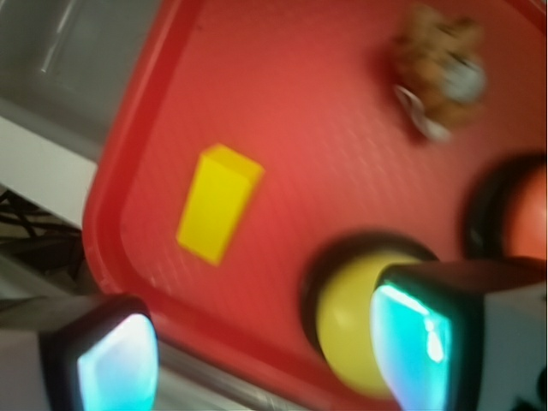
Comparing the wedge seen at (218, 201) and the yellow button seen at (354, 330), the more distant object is the wedge.
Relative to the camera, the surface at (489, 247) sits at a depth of 0.136 m.
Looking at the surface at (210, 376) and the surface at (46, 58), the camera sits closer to the surface at (210, 376).
